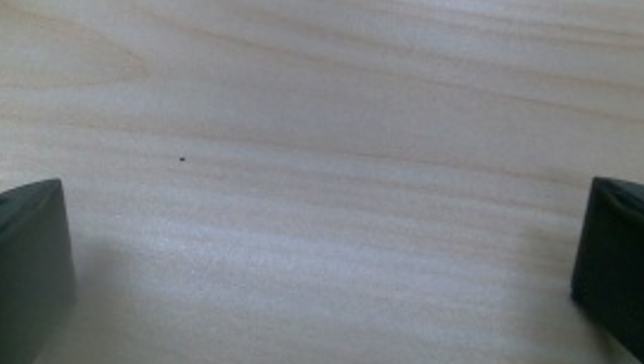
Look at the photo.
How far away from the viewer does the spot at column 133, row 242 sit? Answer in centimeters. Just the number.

10.3

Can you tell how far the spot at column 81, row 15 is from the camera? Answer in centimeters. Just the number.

12.6

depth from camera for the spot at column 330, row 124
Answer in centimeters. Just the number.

11.7

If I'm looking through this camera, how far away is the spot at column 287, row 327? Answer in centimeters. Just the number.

9.8

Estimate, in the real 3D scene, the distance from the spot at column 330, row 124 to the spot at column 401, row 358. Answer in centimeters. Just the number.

5.1

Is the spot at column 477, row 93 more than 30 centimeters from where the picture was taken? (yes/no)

no

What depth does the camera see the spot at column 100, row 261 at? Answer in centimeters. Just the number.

10.1

